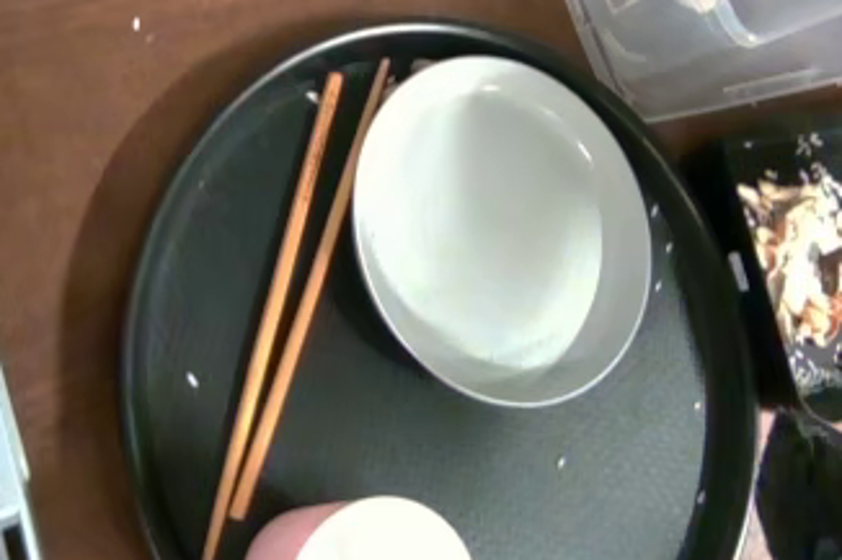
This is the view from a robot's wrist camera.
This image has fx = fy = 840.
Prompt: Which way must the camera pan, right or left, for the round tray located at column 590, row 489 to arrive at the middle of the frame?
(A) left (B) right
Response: B

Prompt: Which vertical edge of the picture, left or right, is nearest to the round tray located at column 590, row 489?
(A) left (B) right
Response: B

